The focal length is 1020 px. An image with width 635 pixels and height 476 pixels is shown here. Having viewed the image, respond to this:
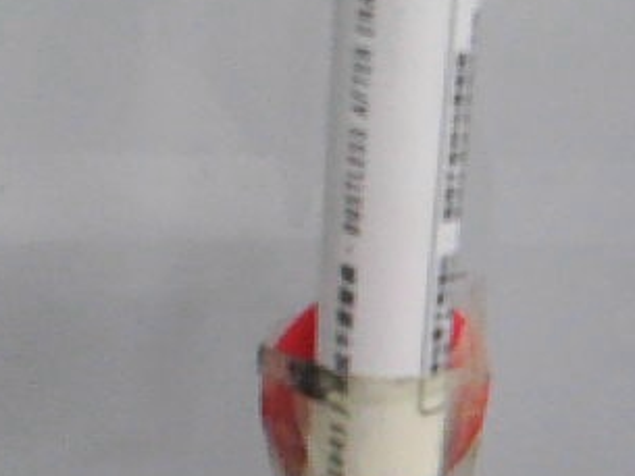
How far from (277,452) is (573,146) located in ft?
0.26

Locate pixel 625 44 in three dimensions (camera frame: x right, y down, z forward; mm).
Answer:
(48, -30, 159)

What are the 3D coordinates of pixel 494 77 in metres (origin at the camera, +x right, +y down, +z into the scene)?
(0.028, -0.025, 0.161)

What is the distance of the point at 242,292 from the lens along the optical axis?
0.18 metres

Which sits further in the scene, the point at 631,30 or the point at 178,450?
the point at 178,450

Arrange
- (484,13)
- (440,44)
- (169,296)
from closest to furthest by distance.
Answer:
(440,44) < (484,13) < (169,296)

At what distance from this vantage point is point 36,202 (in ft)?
0.55

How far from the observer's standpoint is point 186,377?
0.19 m

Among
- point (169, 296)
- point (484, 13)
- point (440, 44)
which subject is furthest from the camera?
point (169, 296)

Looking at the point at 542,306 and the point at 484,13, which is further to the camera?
the point at 542,306

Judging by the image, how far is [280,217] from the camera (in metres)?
0.17

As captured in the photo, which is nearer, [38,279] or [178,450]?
[38,279]

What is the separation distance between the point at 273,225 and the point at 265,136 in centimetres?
1.6

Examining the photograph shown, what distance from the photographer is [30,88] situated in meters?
0.16

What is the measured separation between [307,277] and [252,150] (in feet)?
0.08

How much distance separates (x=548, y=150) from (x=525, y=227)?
0.58 inches

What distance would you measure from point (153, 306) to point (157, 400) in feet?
0.07

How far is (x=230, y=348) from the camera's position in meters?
0.18

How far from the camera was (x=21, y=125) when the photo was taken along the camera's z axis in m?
0.16

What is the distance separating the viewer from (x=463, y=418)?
117 mm

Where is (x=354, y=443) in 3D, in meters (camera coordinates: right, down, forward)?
(0.004, 0.022, 0.107)

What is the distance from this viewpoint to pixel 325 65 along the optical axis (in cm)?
15.8
